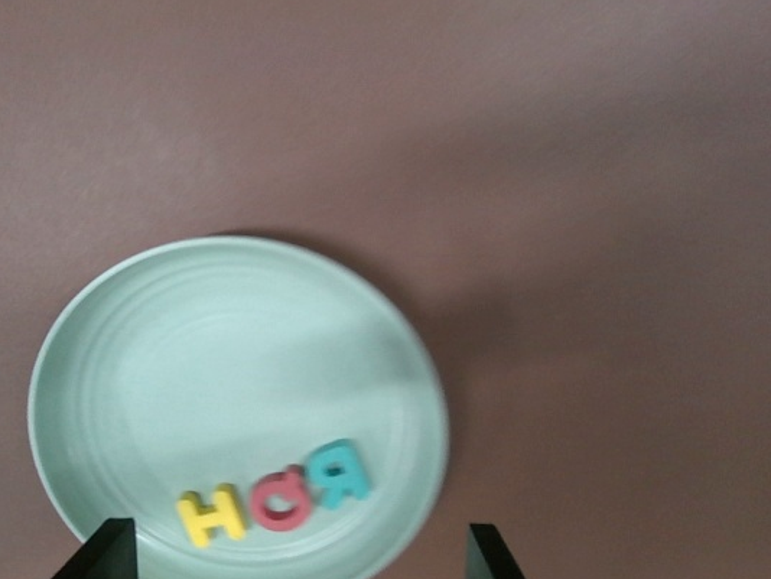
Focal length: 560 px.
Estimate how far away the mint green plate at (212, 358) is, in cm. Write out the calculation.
Physical size ≈ 19.8 cm
Edges: (29, 424), (446, 424)
Size in pixels = 446 - 29 = 417 px
Depth = focal length · physical size / size in pixels = 560 · 19.8 / 417 = 26.6 cm
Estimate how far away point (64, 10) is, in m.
0.238
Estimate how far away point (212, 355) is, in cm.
27.9
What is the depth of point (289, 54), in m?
0.243
